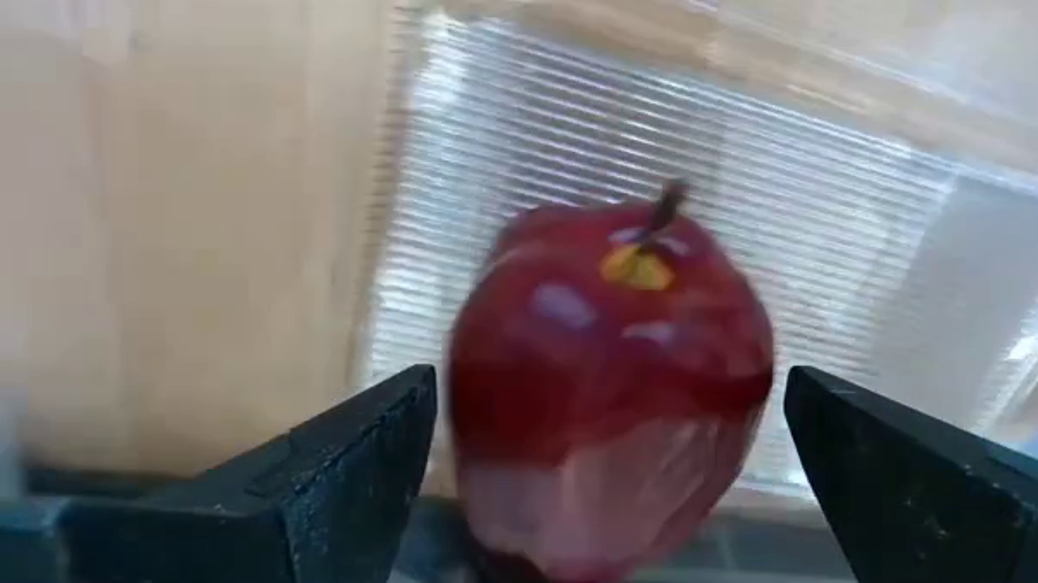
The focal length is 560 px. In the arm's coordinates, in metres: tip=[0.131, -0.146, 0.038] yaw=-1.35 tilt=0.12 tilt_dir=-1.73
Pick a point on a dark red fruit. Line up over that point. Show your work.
Dark red fruit: pixel (607, 387)
Spot straight below the gripper: (608, 386)
Offset right in the picture ≈ -0.001 m
Offset up in the picture ≈ 0.003 m
Picture right, in the arm's axes = (cos(yaw), sin(yaw)) = (cos(-1.35), sin(-1.35)) = (0.219, -0.976)
Picture up, in the arm's axes = (-sin(yaw), cos(yaw)) = (0.976, 0.219)
Move = offset right * picture right + offset up * picture up = -0.001 * (0.219, -0.976) + 0.003 * (0.976, 0.219) = (0.003, 0.002) m
Target = tip + move = (0.131, -0.146) + (0.003, 0.002) = (0.134, -0.144) m
Length of the move = sqrt(0.003^2 + 0.002^2) = 0.004 m
Lined up before moving (within 0.02 m)? 0.004 < 0.02, so yes
